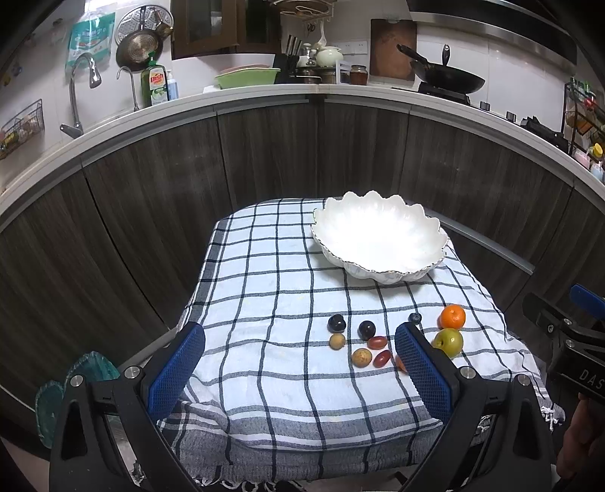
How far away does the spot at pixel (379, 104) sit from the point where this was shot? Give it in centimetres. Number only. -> 62.8
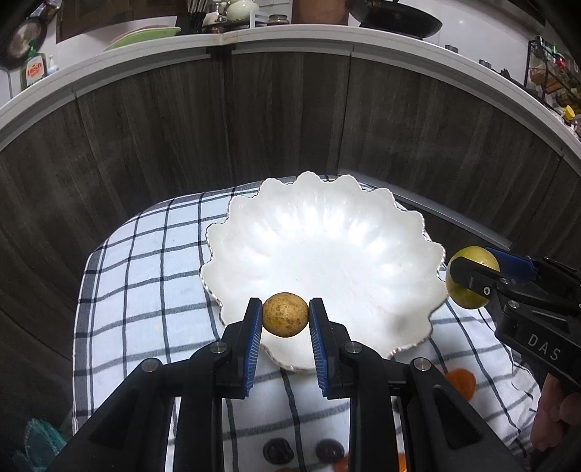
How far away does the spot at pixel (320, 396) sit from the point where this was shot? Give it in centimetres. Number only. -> 18.6
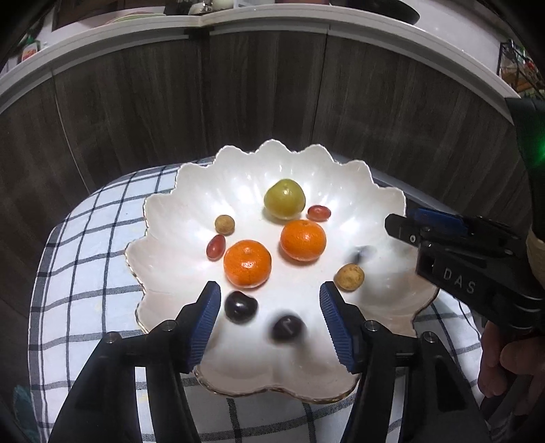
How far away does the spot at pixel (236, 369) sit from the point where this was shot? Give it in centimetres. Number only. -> 11.4
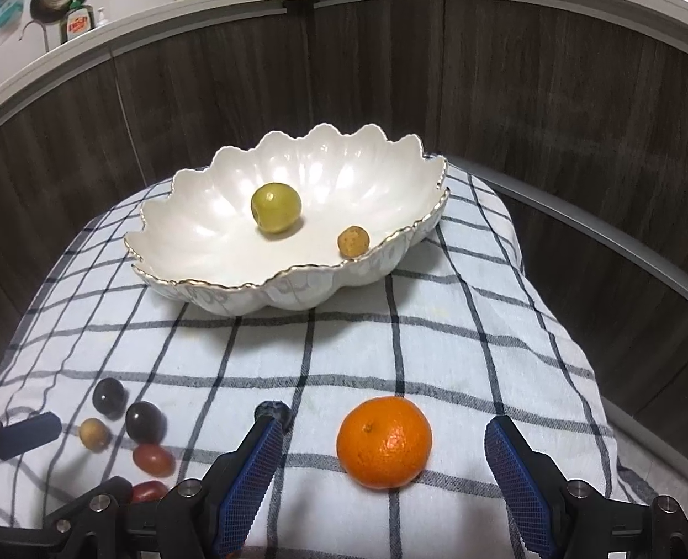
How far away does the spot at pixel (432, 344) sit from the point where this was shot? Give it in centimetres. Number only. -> 21.1
